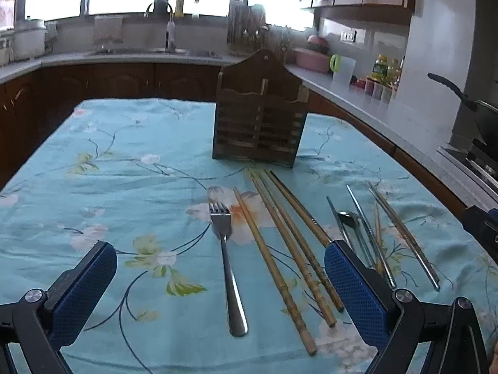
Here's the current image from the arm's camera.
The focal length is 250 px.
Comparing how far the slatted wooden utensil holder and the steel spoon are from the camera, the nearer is the steel spoon.
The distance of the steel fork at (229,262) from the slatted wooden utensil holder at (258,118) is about 23.0 cm.
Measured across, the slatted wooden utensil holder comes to 14.5 cm.
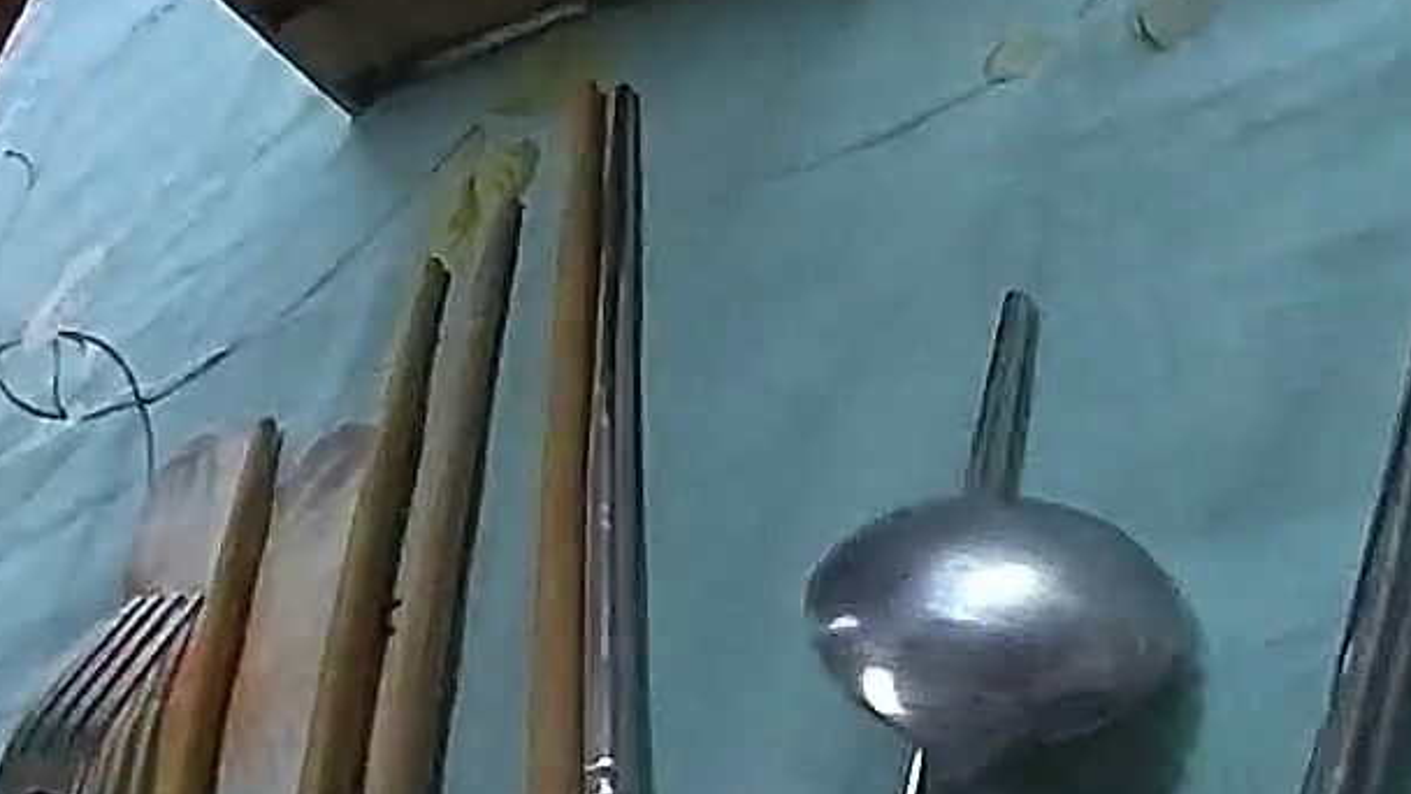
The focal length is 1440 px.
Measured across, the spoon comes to 3.1 cm.
